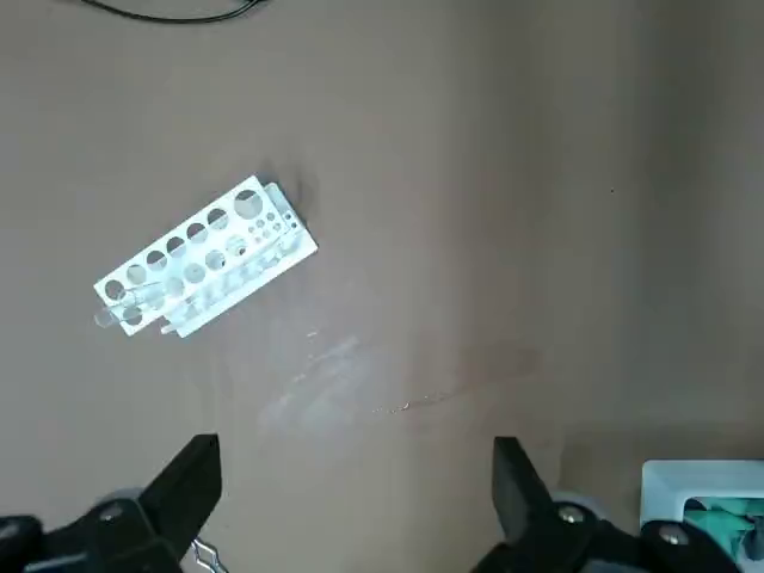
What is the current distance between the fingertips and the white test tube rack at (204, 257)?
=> 0.400 m
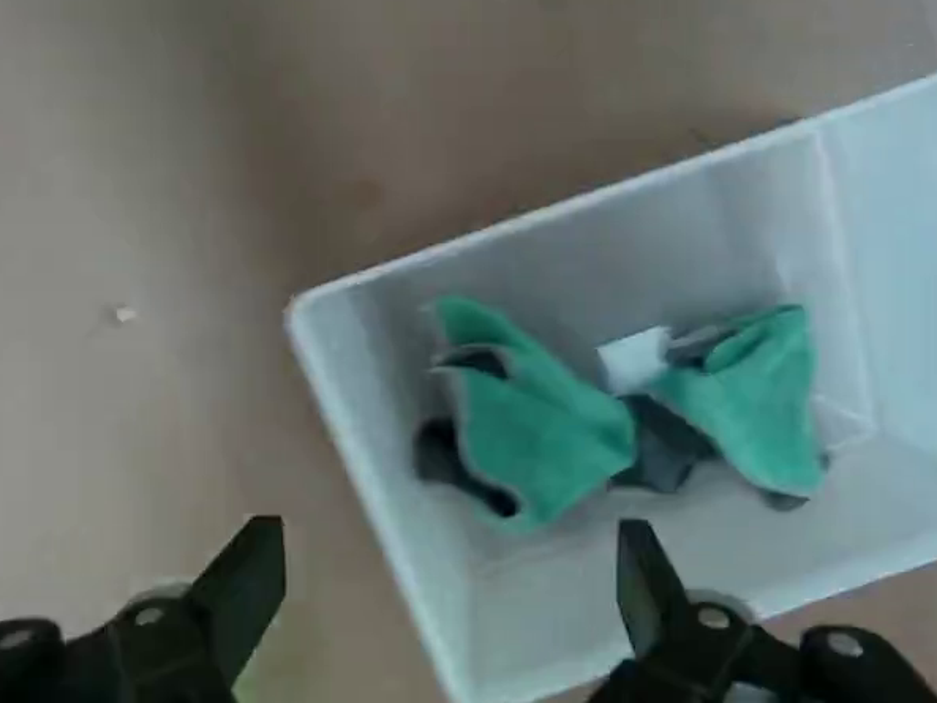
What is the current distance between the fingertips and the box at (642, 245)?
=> 0.256 m
